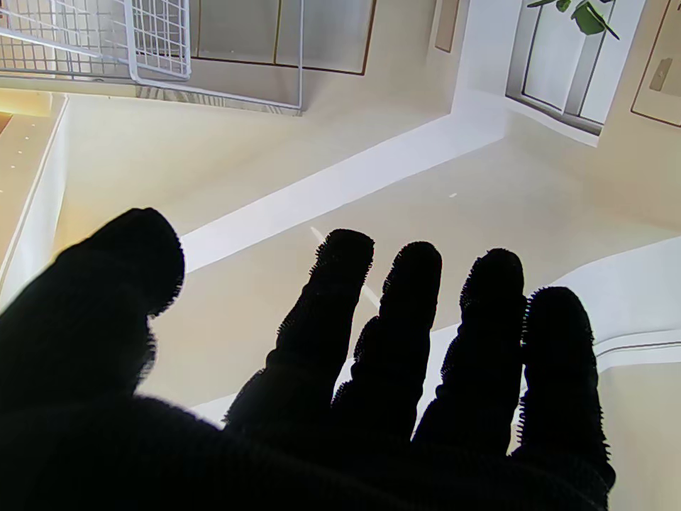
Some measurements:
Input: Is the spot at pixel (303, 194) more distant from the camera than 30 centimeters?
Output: yes
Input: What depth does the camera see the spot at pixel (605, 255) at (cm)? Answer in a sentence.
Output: It's 45.8 centimeters away.
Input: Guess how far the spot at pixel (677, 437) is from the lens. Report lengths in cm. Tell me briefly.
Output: 45.4 centimeters, roughly.
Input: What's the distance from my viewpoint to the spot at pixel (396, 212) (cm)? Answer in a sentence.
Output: I'd estimate 47.6 centimeters.
